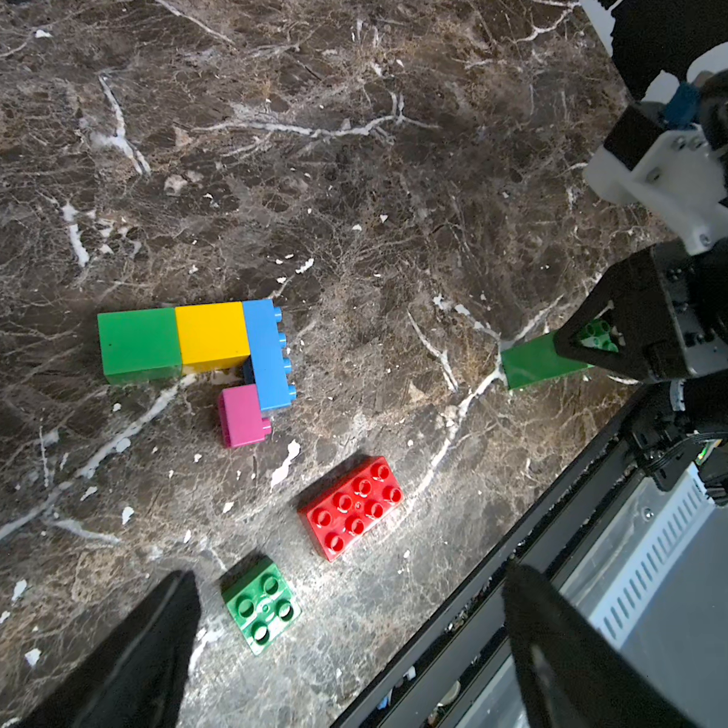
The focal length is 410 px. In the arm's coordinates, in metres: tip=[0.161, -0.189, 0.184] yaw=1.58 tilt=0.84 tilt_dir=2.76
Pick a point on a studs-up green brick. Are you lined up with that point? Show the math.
Studs-up green brick: at (260, 600)
Spot straight below the gripper: (234, 522)
Error right in the image ≈ 0.015 m
Error up in the image ≈ -0.037 m
Image right, in the arm's axes = (cos(yaw), sin(yaw)) = (cos(1.58), sin(1.58)) = (-0.009, 1.000)
Image up, in the arm's axes = (-sin(yaw), cos(yaw)) = (-1.000, -0.009)
Move = error right * image right + error up * image up = 0.015 * (-0.009, 1.000) + (-0.037) * (-1.000, -0.009) = (0.037, 0.015) m
Goal = tip + move = (0.161, -0.189) + (0.037, 0.015) = (0.198, -0.174) m
Distance to move = sqrt(0.037^2 + 0.015^2) = 0.040 m
Lined up (within 0.02 m)? 0.040 >= 0.02, so no
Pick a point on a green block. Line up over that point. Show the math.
Green block: at (139, 335)
Spot straight below the gripper: (234, 522)
Error right in the image ≈ -0.062 m
Error up in the image ≈ 0.094 m
Image right, in the arm's axes = (cos(yaw), sin(yaw)) = (cos(1.58), sin(1.58)) = (-0.009, 1.000)
Image up, in the arm's axes = (-sin(yaw), cos(yaw)) = (-1.000, -0.009)
Move = error right * image right + error up * image up = -0.062 * (-0.009, 1.000) + 0.094 * (-1.000, -0.009) = (-0.093, -0.063) m
Goal = tip + move = (0.161, -0.189) + (-0.093, -0.063) = (0.068, -0.252) m
Distance to move = sqrt((-0.093)^2 + (-0.063)^2) = 0.112 m
Lined up already (within 0.02 m)? 0.112 >= 0.02, so no
